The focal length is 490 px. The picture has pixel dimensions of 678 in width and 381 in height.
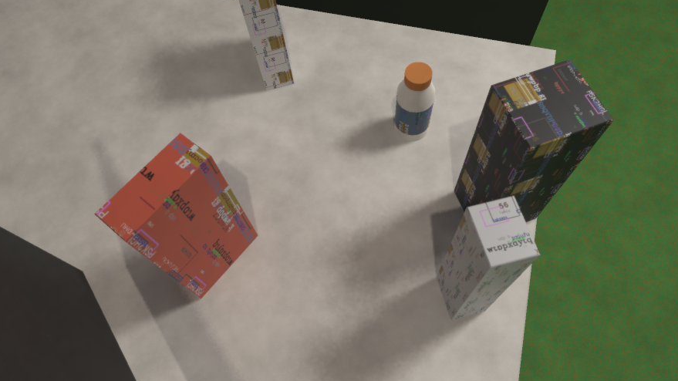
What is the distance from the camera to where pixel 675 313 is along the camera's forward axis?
114.4 cm

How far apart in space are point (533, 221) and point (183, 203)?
1.272 feet

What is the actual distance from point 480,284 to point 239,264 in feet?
0.93

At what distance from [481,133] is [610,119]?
0.11 meters

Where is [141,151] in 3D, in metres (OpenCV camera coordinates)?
(-0.257, -0.051, 0.640)

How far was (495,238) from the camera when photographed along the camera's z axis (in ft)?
1.18

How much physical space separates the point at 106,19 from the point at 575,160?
0.69 m

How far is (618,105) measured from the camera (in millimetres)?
1399

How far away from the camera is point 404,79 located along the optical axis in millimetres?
543

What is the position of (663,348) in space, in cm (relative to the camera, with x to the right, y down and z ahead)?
(73.8, 36.0, 111.2)

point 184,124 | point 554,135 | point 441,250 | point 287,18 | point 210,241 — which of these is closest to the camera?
point 554,135

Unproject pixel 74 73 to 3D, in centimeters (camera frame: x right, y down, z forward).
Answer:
(-37.9, -16.7, 70.4)

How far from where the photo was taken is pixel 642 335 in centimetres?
112.8

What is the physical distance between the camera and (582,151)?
42.3 centimetres

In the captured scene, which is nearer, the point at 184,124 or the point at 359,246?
the point at 359,246

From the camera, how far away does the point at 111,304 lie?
553mm

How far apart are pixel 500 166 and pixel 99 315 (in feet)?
1.20

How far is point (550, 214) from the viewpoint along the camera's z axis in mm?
1268

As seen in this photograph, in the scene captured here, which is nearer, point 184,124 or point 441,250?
point 441,250

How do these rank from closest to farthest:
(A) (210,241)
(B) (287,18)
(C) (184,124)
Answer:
(A) (210,241) → (C) (184,124) → (B) (287,18)

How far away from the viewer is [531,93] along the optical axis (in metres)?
0.40

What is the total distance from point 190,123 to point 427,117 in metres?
0.31
